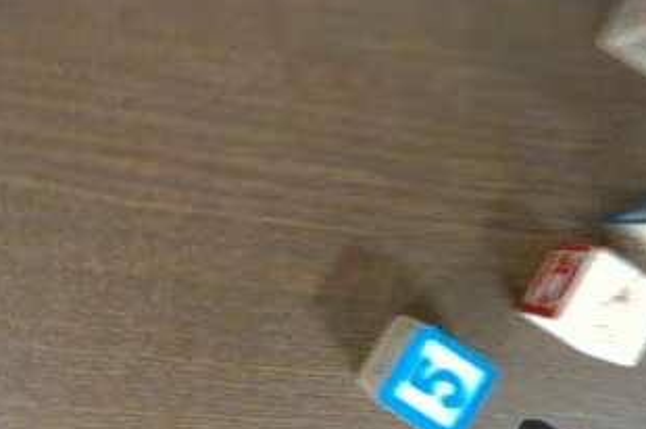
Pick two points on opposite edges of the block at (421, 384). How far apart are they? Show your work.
Actual size ~ 3.1 cm
Endpoints: (400, 418), (451, 339)
Size in the image = sqrt((451 - 400)**2 + (418 - 339)**2) = 94 px
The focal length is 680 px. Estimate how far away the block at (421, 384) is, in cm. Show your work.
Depth = focal length * actual size / size in the image = 680 * 3.1 / 94 = 22.4 cm
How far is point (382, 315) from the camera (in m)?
0.251
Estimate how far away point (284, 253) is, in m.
0.248
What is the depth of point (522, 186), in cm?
25.5
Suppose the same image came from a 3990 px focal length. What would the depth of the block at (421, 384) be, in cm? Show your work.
Depth = focal length * actual size / size in the image = 3990 * 3.1 / 94 = 131.6 cm
